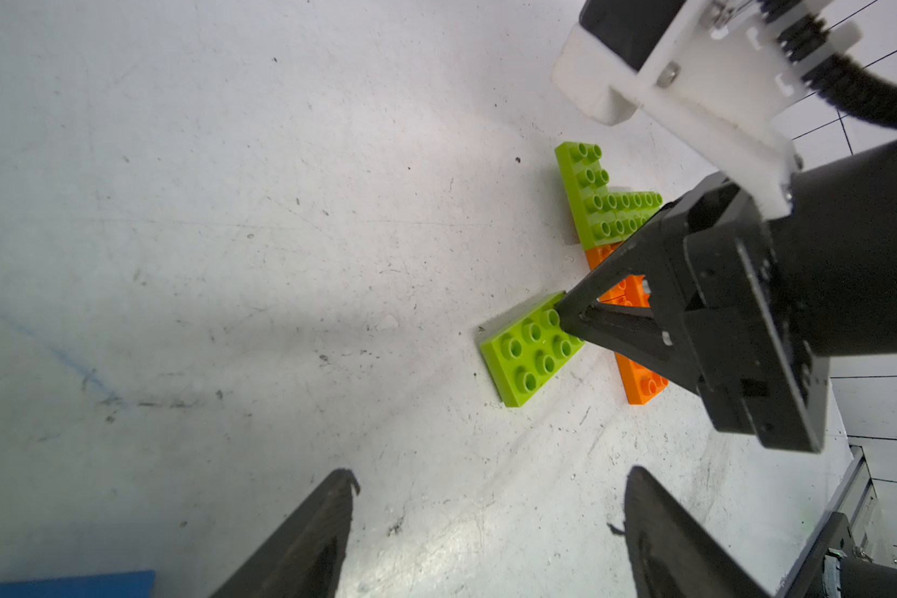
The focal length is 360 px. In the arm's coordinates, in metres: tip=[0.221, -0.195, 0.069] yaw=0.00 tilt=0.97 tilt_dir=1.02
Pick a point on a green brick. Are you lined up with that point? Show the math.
Green brick: pixel (529, 350)
Going straight down, the gripper lands at: (385, 457)
Gap right in the picture ≈ 0.067 m
Gap up in the picture ≈ 0.041 m
Picture right, in the arm's axes = (cos(yaw), sin(yaw)) = (cos(0.00), sin(0.00)) = (1.000, 0.000)
Picture up, in the arm's axes = (-sin(yaw), cos(yaw)) = (0.000, 1.000)
Move = gap right * picture right + gap up * picture up = 0.067 * (1.000, 0.000) + 0.041 * (0.000, 1.000) = (0.067, 0.041) m
New position = tip + move = (0.221, -0.195) + (0.067, 0.041) = (0.288, -0.154) m
Length of the move = sqrt(0.067^2 + 0.041^2) = 0.079 m
Lined up (within 0.02 m)? 0.079 >= 0.02, so no
